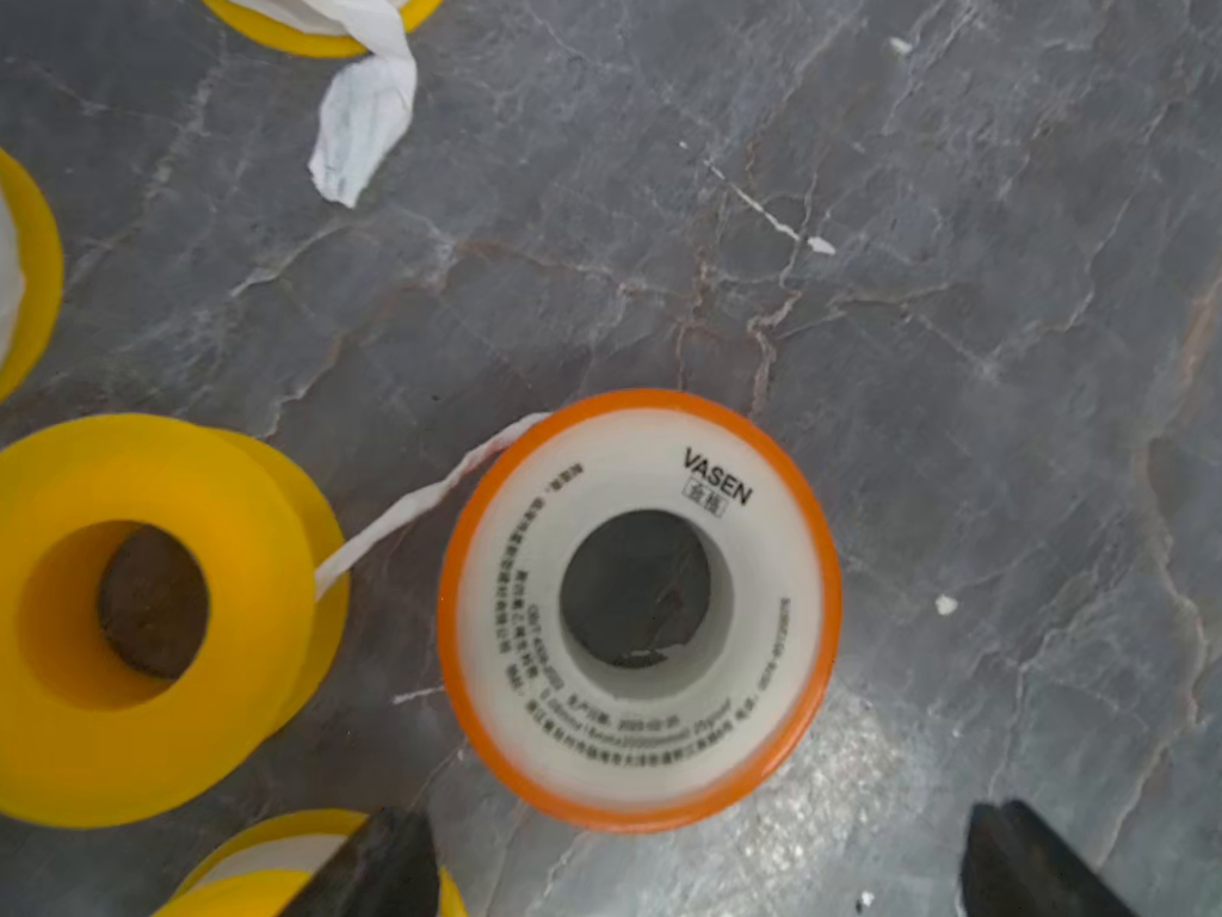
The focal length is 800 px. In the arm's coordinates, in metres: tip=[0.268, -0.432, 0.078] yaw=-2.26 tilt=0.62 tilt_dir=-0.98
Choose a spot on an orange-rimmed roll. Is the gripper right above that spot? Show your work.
Orange-rimmed roll: at (636, 610)
Where the gripper would land: (646, 728)
Error right in the image ≈ 0.001 m
Error up in the image ≈ 0.015 m
Image right, in the arm's axes = (cos(yaw), sin(yaw)) = (cos(-2.26), sin(-2.26)) = (-0.636, -0.772)
Image up, in the arm's axes = (-sin(yaw), cos(yaw)) = (0.772, -0.636)
Move = error right * image right + error up * image up = 0.001 * (-0.636, -0.772) + 0.015 * (0.772, -0.636) = (0.011, -0.010) m
Goal = tip + move = (0.268, -0.432) + (0.011, -0.010) = (0.279, -0.442) m
Length of the move = sqrt(0.011^2 + (-0.010)^2) = 0.015 m
Lined up (within 0.02 m)? 0.015 < 0.02, so yes
